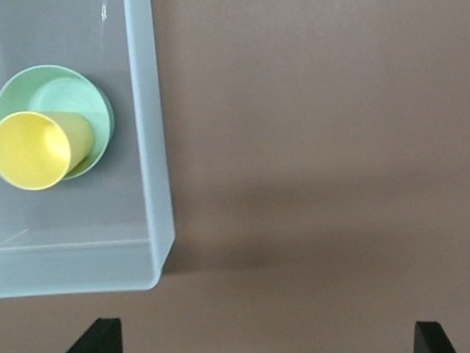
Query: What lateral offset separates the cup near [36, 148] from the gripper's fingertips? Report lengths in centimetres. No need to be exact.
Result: From here, 26 cm to the left.
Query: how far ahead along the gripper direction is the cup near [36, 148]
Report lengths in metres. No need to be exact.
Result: Looks like 0.34 m.
